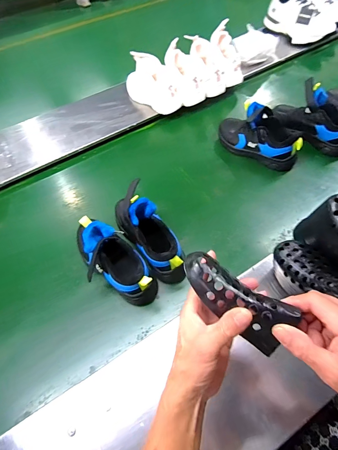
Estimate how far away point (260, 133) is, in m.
0.69
